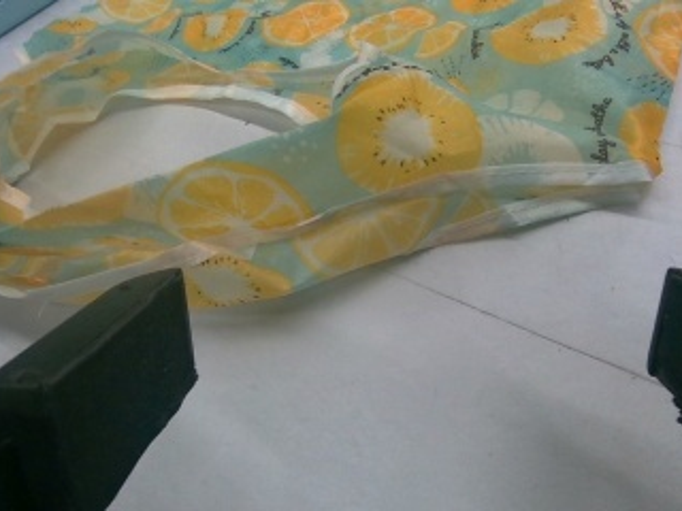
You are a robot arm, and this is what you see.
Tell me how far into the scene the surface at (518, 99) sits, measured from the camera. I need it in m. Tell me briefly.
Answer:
Close to 0.192 m.
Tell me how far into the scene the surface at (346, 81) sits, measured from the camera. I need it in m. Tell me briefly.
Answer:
Close to 0.154 m.
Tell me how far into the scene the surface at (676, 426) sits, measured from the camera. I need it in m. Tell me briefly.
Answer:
Close to 0.114 m.
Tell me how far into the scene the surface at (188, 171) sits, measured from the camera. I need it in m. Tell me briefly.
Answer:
Close to 0.140 m.
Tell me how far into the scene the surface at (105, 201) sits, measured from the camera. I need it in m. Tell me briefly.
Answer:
Close to 0.146 m.
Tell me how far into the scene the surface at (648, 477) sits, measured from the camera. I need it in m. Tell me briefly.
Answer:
Close to 0.110 m.
